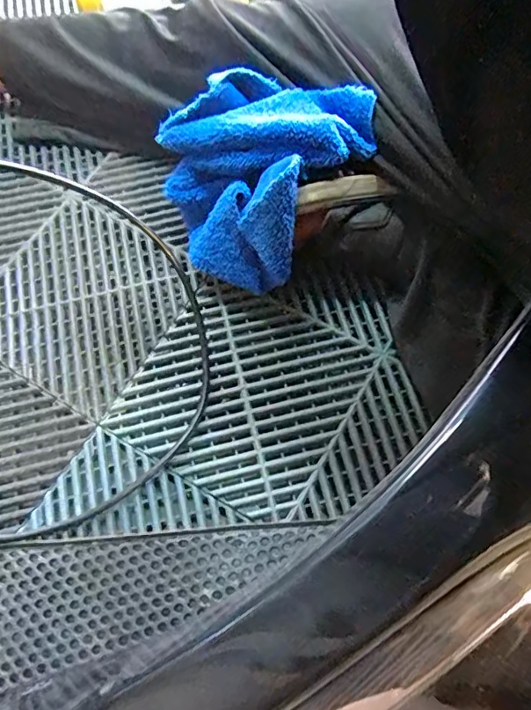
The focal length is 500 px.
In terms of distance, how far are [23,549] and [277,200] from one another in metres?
0.363

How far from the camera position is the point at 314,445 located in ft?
1.495

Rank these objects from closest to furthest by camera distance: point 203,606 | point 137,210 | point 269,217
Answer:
point 203,606 < point 269,217 < point 137,210

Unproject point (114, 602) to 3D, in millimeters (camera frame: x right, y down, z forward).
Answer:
(-122, 200, 400)

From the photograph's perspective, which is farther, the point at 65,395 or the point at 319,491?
the point at 65,395

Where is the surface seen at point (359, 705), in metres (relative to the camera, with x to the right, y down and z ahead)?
(0.048, 0.181, 0.253)

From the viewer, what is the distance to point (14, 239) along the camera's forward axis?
0.565m

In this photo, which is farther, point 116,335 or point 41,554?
point 116,335

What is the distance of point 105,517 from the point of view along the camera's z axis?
0.439 m

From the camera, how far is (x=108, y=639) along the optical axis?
388mm

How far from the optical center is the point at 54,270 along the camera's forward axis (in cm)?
55.1

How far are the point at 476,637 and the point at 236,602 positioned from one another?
0.639 ft

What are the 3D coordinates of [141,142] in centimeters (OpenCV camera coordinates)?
(-14.6, -24.9, 60.7)

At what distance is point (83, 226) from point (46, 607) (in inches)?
15.40

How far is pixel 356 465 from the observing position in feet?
1.466

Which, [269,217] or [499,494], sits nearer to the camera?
[499,494]

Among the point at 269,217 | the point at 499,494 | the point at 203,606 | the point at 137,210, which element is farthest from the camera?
the point at 137,210

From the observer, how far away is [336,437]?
1.493ft

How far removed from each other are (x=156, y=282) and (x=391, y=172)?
25.6 cm

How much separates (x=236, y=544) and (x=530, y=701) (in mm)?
228

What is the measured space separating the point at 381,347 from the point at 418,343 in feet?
0.127

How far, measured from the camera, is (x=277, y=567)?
0.400 metres

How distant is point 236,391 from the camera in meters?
0.479
